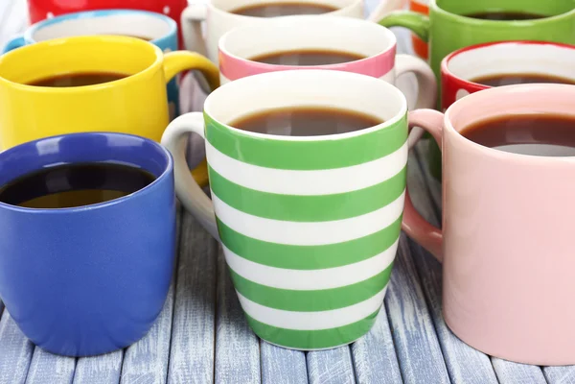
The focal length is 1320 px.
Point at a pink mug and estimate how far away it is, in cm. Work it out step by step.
Position in the image: (326, 40)
Edges: (220, 38), (427, 65)
Apparent size = sqrt((427 - 220)**2 + (65 - 38)**2) = 209 px
Physical size ~ 10.8 cm
Distance from the camera = focal length * physical size / apparent size = 1320 * 10.8 / 209 = 68.2 cm
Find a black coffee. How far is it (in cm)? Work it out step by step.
Position in the image: (306, 122)
Edges: (229, 124), (382, 120)
Apparent size = sqrt((382 - 229)**2 + (124 - 120)**2) = 153 px
Physical size ~ 7.1 cm
Distance from the camera = focal length * physical size / apparent size = 1320 * 7.1 / 153 = 61.3 cm
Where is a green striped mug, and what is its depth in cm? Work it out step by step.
Position in the image: (302, 203)
Edges: (277, 72), (327, 347)
Apparent size = sqrt((327 - 277)**2 + (347 - 72)**2) = 280 px
Physical size ~ 11.9 cm
Distance from the camera = focal length * physical size / apparent size = 1320 * 11.9 / 280 = 56.1 cm
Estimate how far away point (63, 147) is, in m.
0.605
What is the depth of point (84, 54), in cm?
69.2
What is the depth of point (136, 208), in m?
0.560
